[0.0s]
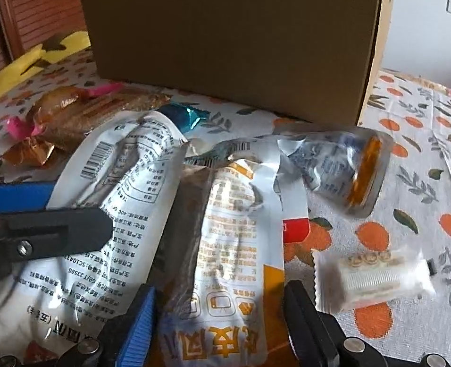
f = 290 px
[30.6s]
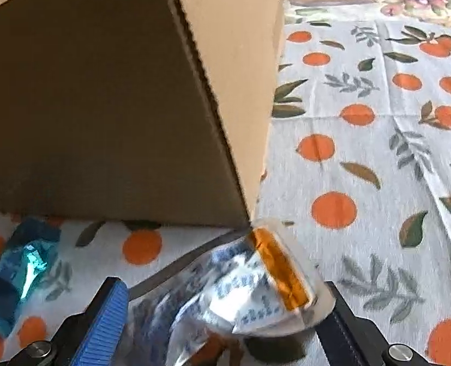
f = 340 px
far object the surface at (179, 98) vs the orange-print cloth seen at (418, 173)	orange-print cloth seen at (418, 173)
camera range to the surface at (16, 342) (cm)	13.6
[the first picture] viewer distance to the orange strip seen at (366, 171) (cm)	15.4
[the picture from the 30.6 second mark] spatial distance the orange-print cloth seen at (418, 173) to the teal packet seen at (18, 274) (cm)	21.2
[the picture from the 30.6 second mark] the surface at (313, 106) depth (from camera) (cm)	19.6
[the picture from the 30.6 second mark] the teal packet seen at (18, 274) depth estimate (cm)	14.8
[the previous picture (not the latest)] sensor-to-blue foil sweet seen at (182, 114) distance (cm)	21.5
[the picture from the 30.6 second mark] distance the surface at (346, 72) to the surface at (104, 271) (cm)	19.6
